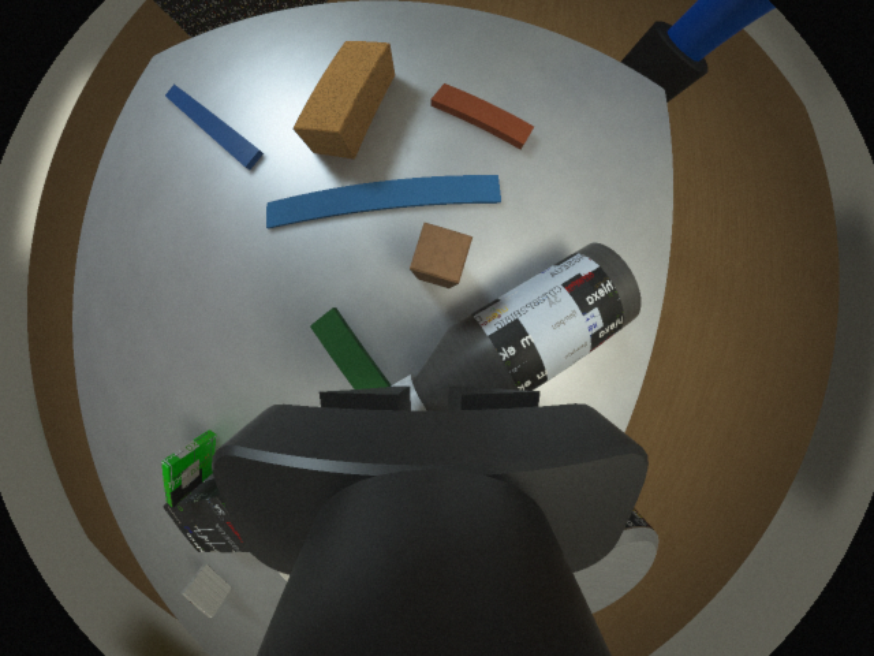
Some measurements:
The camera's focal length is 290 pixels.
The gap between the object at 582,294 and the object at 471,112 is 8.0 centimeters.
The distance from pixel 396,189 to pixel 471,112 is 7.7 centimeters.
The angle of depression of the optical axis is 84°.
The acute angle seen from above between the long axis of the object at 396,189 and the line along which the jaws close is 4°.
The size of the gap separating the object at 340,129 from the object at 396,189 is 2.1 centimeters.
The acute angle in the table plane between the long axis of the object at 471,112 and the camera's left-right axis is 29°.
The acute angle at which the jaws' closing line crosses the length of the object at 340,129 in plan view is 73°.
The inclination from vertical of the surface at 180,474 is 0°.
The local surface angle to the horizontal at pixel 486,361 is 16°.
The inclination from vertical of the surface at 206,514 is 90°.
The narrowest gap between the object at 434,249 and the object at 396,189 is 2.9 centimeters.
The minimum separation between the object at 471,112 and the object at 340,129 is 3.6 centimeters.
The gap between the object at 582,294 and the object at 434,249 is 1.8 centimeters.
